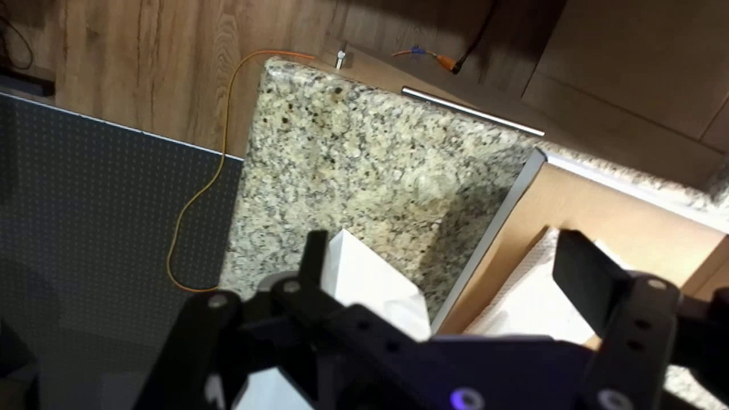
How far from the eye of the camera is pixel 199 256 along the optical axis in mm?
1402

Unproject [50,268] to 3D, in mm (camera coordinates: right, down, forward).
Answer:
(-1063, 211, 1406)

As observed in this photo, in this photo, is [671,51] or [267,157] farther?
[671,51]

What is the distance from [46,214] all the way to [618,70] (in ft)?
5.252

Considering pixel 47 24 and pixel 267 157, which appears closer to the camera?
pixel 267 157

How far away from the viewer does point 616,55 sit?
817 millimetres

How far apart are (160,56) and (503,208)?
1050 mm

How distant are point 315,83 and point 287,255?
22.1 centimetres

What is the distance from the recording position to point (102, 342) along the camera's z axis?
61.30 inches

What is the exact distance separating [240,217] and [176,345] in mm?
434

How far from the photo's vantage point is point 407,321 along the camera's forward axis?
475 mm

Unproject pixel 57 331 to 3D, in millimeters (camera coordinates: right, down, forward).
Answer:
(-1131, 461, 1529)

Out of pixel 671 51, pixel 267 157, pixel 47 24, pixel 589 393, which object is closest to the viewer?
pixel 589 393

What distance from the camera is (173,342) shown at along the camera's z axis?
0.305 ft

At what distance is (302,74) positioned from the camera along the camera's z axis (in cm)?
43.7

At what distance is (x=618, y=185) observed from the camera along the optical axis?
496 millimetres

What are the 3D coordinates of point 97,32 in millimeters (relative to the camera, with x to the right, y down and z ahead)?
(-714, -459, 1109)

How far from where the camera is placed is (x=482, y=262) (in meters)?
0.528

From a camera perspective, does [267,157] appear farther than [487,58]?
No

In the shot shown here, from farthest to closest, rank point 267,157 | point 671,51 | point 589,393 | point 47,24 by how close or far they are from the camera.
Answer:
point 47,24 > point 671,51 > point 267,157 > point 589,393

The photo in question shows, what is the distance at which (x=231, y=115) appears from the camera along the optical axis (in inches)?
47.84

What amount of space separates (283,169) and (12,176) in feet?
4.066

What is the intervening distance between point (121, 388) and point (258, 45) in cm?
145.1
